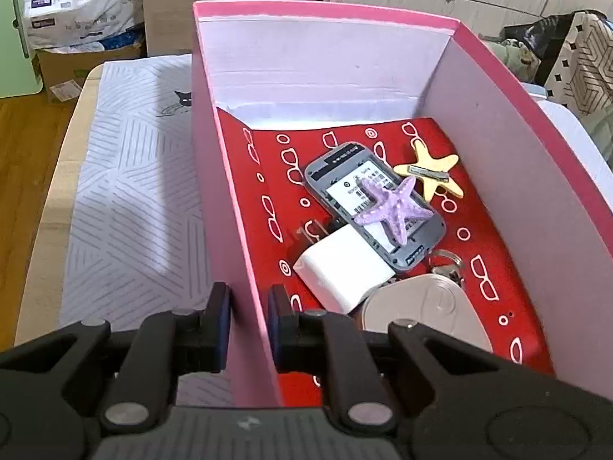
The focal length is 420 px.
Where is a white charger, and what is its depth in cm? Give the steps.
Pixel: (340, 269)
Edges: (319, 240), (365, 297)
Span in the image = sqrt((365 - 319)^2 + (297 - 240)^2) = 73 px
Physical span ≈ 4.2 cm
Depth = focal length * physical span / span in the image = 420 * 4.2 / 73 = 24.2 cm
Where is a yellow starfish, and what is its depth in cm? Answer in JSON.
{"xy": [426, 163], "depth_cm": 29.3}
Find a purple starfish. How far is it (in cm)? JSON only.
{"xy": [392, 208], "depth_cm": 25.9}
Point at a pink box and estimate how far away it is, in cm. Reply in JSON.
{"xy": [297, 65], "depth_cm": 29.1}
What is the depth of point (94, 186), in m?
0.281
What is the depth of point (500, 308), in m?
0.229
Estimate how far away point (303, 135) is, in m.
0.312
